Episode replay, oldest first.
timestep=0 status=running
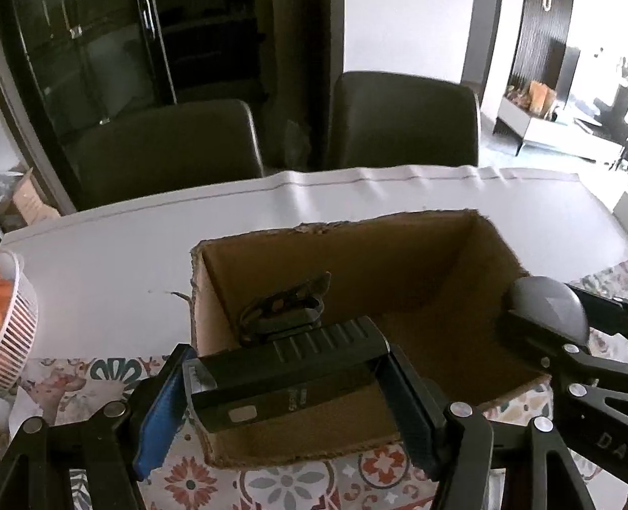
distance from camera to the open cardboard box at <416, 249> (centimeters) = 23.9
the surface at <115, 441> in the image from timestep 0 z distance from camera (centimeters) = 5.4
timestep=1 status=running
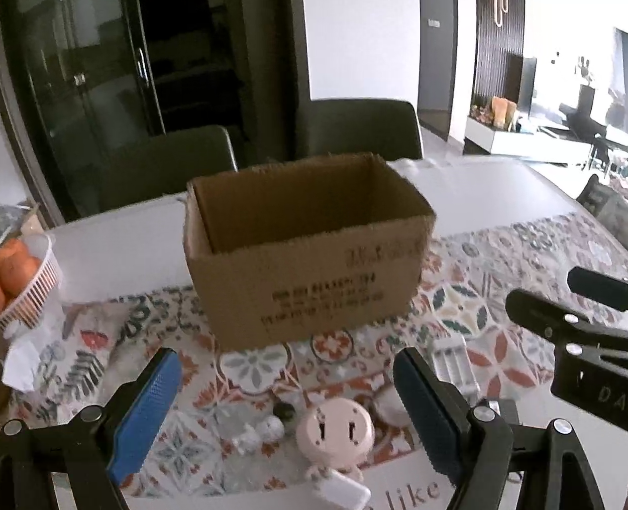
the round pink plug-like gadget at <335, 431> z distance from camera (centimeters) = 23.4
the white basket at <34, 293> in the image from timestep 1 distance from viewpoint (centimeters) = 32.5
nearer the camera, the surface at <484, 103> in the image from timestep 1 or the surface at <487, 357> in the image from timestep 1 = surface at <487, 357> in the image from timestep 1
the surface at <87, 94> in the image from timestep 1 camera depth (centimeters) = 105.3
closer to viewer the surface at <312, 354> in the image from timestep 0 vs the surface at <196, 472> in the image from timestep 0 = surface at <312, 354> in the image from timestep 0
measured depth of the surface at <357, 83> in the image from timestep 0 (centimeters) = 59.4
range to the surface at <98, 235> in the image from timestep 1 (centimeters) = 52.2
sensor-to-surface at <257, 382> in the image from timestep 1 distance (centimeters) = 30.6
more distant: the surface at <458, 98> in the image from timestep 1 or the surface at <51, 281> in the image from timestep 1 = surface at <458, 98> in the image from timestep 1
